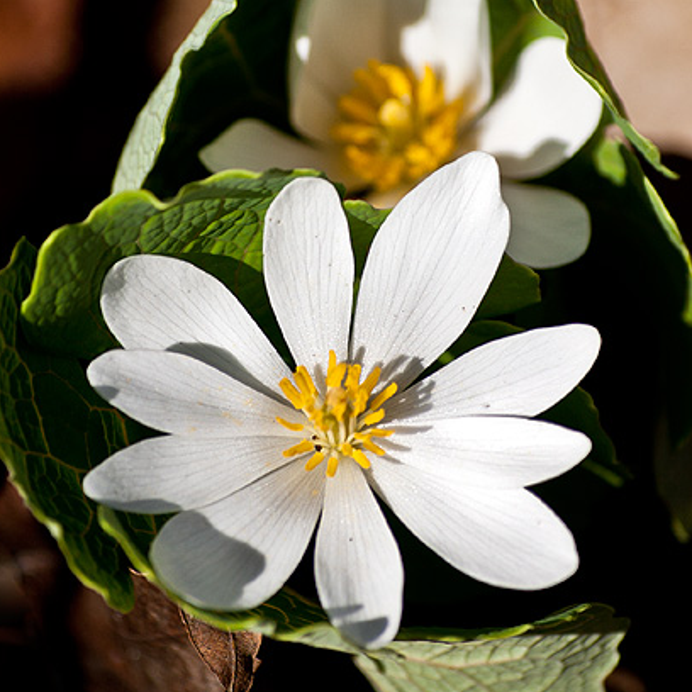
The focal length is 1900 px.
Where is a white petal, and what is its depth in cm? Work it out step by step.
Pixel: (429, 268)
Edge pixels: (384, 379), (485, 155)
Span in pixels = sqrt((485 - 384)^2 + (379 - 155)^2) = 246 px
Real span ≈ 1.9 cm
Distance from the camera = focal length * real span / span in pixels = 1900 * 1.9 / 246 = 14.7 cm
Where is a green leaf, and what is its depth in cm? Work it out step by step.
Pixel: (73, 334)
Edge pixels: (58, 538), (211, 177)
Span in pixels = sqrt((211 - 58)^2 + (538 - 177)^2) = 392 px
Real span ≈ 3.0 cm
Distance from the camera = focal length * real span / span in pixels = 1900 * 3.0 / 392 = 14.5 cm
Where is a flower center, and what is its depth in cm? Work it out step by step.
Pixel: (396, 124)
Edge pixels: (357, 177), (433, 70)
Span in pixels = sqrt((433 - 357)^2 + (177 - 70)^2) = 131 px
Real span ≈ 1.2 cm
Distance from the camera = focal length * real span / span in pixels = 1900 * 1.2 / 131 = 17.4 cm
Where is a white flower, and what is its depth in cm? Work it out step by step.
Pixel: (340, 407)
Edge pixels: (90, 474), (589, 367)
Span in pixels = sqrt((589 - 90)^2 + (474 - 367)^2) = 510 px
Real span ≈ 3.9 cm
Distance from the camera = focal length * real span / span in pixels = 1900 * 3.9 / 510 = 14.5 cm
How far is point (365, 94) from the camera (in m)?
0.170
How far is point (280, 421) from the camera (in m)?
0.147
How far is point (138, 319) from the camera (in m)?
0.145
